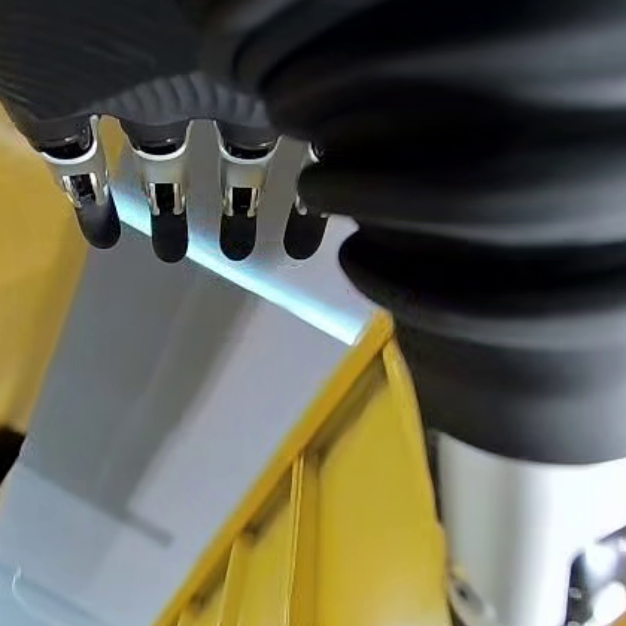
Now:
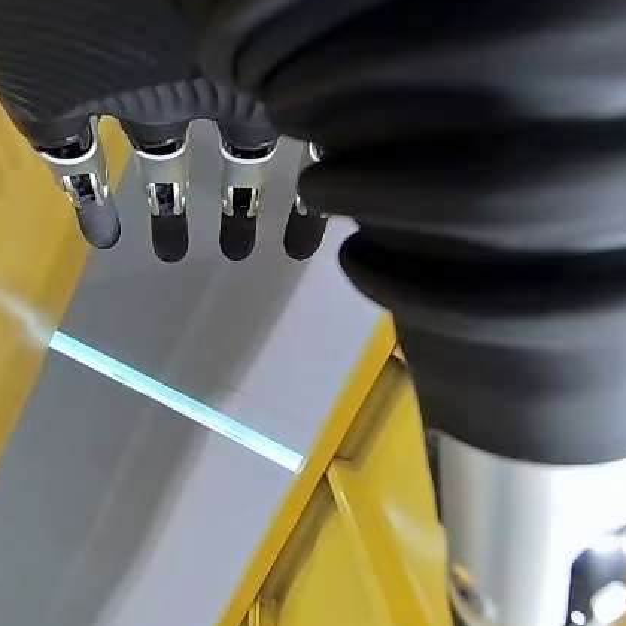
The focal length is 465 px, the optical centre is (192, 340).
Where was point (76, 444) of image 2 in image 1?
[132, 307]
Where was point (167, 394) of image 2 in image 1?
[221, 259]
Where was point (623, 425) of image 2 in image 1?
on the gripper
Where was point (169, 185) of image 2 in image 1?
on the gripper
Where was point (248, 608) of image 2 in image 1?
[292, 460]
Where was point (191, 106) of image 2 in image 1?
on the gripper
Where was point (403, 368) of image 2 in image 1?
hidden
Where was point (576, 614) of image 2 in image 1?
on the gripper
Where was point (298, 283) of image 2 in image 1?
hidden
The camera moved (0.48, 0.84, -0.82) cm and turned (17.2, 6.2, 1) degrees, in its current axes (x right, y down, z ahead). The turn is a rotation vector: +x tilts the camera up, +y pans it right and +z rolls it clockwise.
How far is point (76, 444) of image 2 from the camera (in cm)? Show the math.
Same point in image 1: (132, 307)
Lens distortion: small
Without the rotation = (132, 307) rotated by (-17.2, -6.2, -1) degrees = (78, 451)
Disparity in y = 451 − 444 = 7 px, too small to triangulate
Estimated depth ≈ 72.5 cm
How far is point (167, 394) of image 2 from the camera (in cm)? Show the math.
Same point in image 1: (221, 259)
Lens distortion: small
Without the rotation = (221, 259) rotated by (-17.2, -6.2, -1) degrees = (170, 400)
Disparity in y = 400 − 394 = 6 px, too small to triangulate
Estimated depth ≈ 70.9 cm
